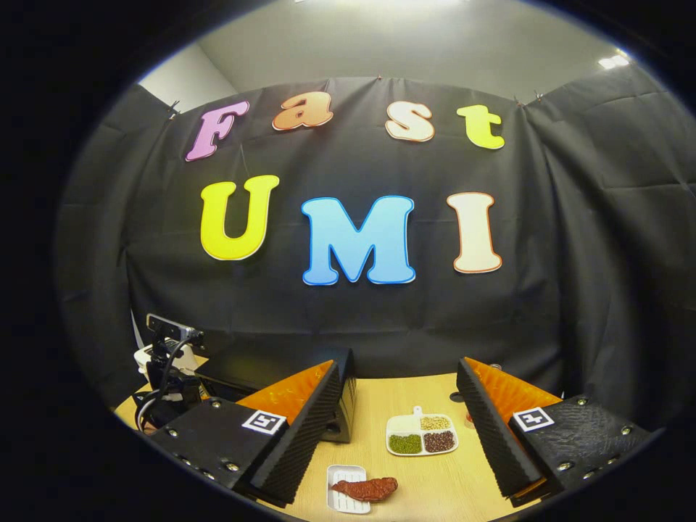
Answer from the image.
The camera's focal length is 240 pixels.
The camera depth at the dish seen at x=422, y=435 is 34.7 centimeters.
Out of the point at x=446, y=143 and the point at x=562, y=251, closest to the camera is the point at x=562, y=251.
The distance between the camera and the point at x=404, y=92 comes out to 70.7 centimeters.
From the look of it, the point at x=425, y=167 is 68.8 centimeters from the camera.
In the real scene, the dish seen at x=422, y=435 and the point at x=333, y=278 are separated by 53.5 centimeters, point to point.
The range from the camera to the point at x=333, y=278 is 68.9 centimeters.
Relative to the camera, the point at x=241, y=329 sits at a depth of 69.5 centimeters.
The camera depth at the point at x=531, y=246 is 62.6 centimeters.
